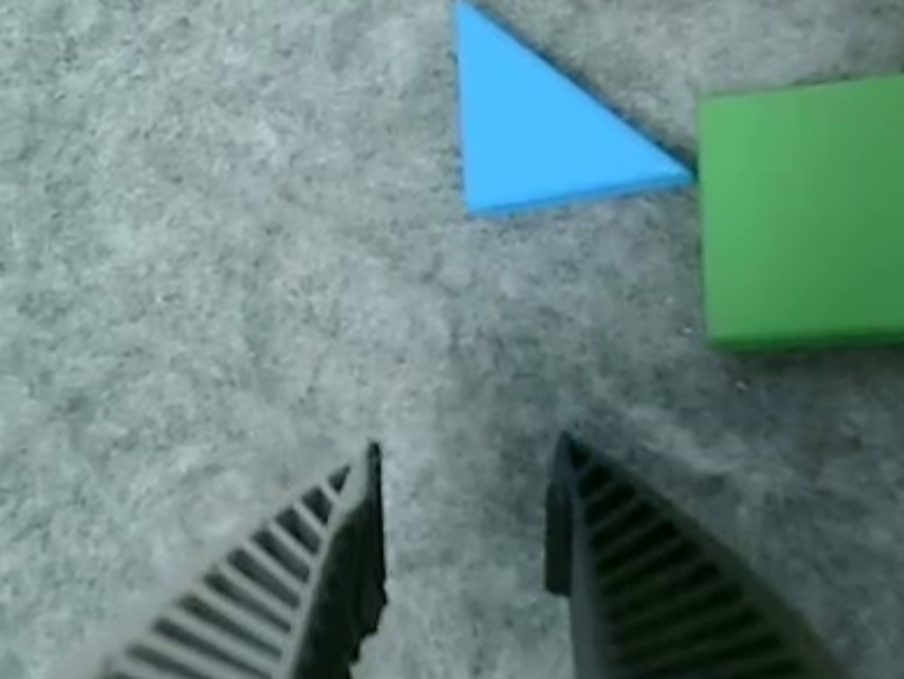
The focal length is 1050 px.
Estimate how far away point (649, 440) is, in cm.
13.3
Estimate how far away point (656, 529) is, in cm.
10.7
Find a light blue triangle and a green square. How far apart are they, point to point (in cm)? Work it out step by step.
Light blue triangle: pixel (544, 145), depth ≈ 14.2 cm
Green square: pixel (844, 231), depth ≈ 12.6 cm
Offset across the image ≈ 3.7 cm
Depth offset = 14.2 - 12.6 = 1.6 cm
Straight-line distance = √(offset across the image² + depth offset²) = √(3.7² + 1.6²) = 4.0 cm
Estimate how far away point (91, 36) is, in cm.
17.2
